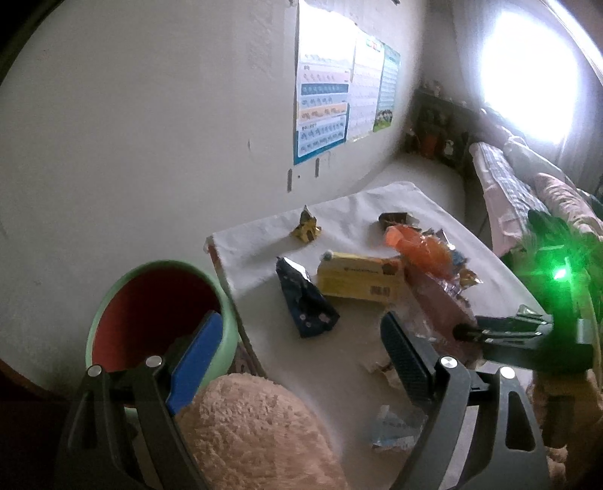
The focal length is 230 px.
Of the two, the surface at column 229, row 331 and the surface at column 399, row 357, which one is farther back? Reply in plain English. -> I'd go with the surface at column 229, row 331.
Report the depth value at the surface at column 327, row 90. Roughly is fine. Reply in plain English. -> That's 699 millimeters.
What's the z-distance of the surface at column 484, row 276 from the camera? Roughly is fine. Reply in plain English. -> About 366 millimeters from the camera.
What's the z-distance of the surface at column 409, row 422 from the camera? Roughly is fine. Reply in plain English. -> That's 200 millimeters.
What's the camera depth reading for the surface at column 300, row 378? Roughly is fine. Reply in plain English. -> Depth: 243 millimeters.
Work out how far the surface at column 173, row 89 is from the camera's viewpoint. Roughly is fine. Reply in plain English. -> It's roughly 310 millimeters from the lens.
